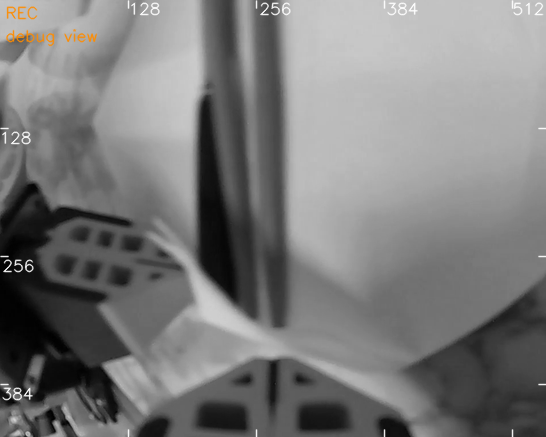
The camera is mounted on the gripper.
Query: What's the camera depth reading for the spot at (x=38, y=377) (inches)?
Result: About 5.6 in
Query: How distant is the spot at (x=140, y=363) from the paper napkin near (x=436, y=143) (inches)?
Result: About 9.5 in
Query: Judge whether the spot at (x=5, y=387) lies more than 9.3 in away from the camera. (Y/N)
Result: N
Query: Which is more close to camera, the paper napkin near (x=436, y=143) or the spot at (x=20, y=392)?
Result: The paper napkin near (x=436, y=143)
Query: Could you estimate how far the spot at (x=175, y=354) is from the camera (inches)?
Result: About 7.7 in
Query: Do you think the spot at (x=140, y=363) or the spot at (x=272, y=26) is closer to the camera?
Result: The spot at (x=272, y=26)
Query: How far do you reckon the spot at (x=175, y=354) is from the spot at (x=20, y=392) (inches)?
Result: About 3.6 in
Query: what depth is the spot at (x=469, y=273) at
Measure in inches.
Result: About 3.1 in
